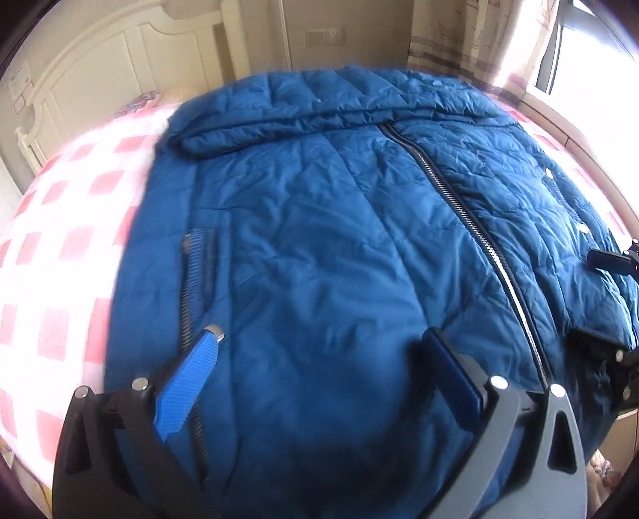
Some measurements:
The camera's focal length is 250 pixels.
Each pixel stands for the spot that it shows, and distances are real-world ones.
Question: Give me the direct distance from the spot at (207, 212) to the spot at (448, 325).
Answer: About 176 millimeters

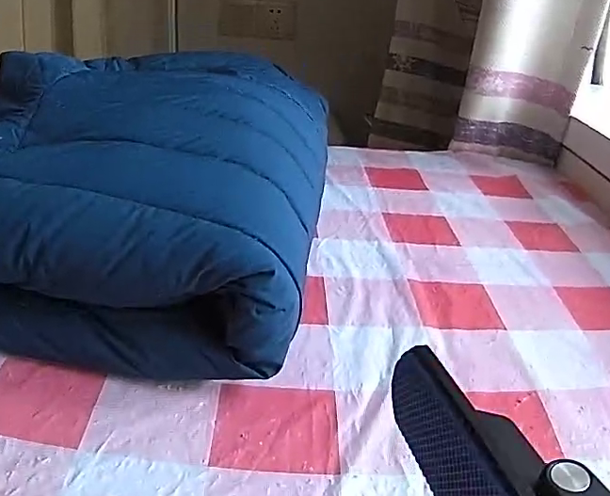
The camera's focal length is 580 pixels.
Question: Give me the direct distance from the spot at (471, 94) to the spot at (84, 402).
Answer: About 504 millimeters

